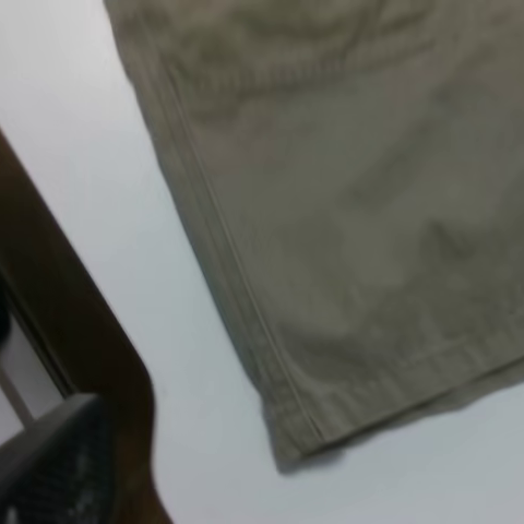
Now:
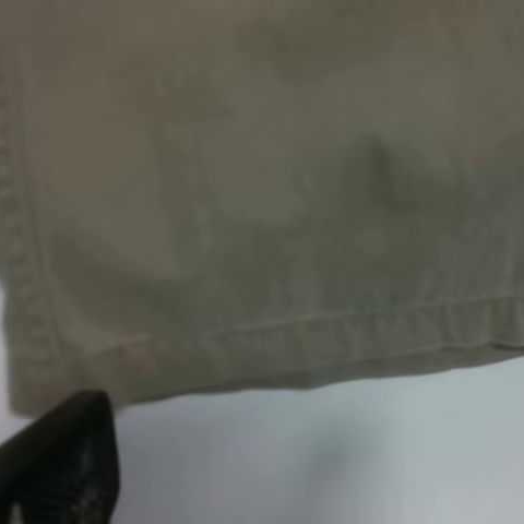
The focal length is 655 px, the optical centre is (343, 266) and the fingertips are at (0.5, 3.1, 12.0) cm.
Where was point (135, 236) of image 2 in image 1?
[321, 312]
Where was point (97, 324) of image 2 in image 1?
[316, 377]
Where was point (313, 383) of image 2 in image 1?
[463, 401]
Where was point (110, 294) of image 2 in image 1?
[318, 354]
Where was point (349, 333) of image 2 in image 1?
[470, 352]
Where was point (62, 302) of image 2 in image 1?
[294, 367]
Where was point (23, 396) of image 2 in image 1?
[286, 442]
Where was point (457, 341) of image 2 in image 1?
out of view
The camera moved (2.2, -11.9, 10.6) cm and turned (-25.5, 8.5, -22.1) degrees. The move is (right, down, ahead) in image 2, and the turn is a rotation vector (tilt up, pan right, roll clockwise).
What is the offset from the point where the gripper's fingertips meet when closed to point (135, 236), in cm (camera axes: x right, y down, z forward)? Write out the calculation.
Same point in image 1: (321, 312)
Lens distortion: small
With the camera's turn undone = (321, 312) rotated by (25.5, -8.5, 22.1) degrees = (261, -20)
Parallax in y = -20 - 236 = -256 px
Pixels from centre = -20 - 266 = -286 px
Depth = (focal length * move down - pixels from centre * move ahead) / parallax = (655 * (-11.9) - (-286) * 10.6) / (-256) = (-7794.5 - (-3031.6)) / (-256) = -4762.9 / (-256) = 18.6 cm
Right of the camera = (x - centre x) * depth / focal length = (135 - 343) * 18.6 / 655 = -5.9 cm
Down from the camera = (y - centre y) * depth / focal length = (236 - 266) * 18.6 / 655 = -0.9 cm
From the fingertips = (right, down, depth) - fingertips = (-5.9, -0.9, 18.6) - (0.5, 3.1, 12.0) = (-6.4, -4.0, 6.6) cm
Is that point where the fingertips would close? no
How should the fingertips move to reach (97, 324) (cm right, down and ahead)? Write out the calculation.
Same point in image 1: (316, 377)
Lens distortion: small
With the camera's turn undone = (316, 377) rotated by (25.5, -8.5, 22.1) degrees = (232, 46)
Parallax in y = 46 - 324 = -278 px
Pixels from centre = 46 - 266 = -220 px
Depth = (focal length * move down - pixels from centre * move ahead) / parallax = (655 * (-11.9) - (-220) * 10.6) / (-278) = (-7794.5 - (-2332)) / (-278) = -5462.5 / (-278) = 19.6 cm
Right of the camera = (x - centre x) * depth / focal length = (97 - 343) * 19.6 / 655 = -7.4 cm
Down from the camera = (y - centre y) * depth / focal length = (324 - 266) * 19.6 / 655 = 1.7 cm
From the fingertips = (right, down, depth) - fingertips = (-7.4, 1.7, 19.6) - (0.5, 3.1, 12.0) = (-7.9, -1.4, 7.6) cm
Is that point where the fingertips would close? no
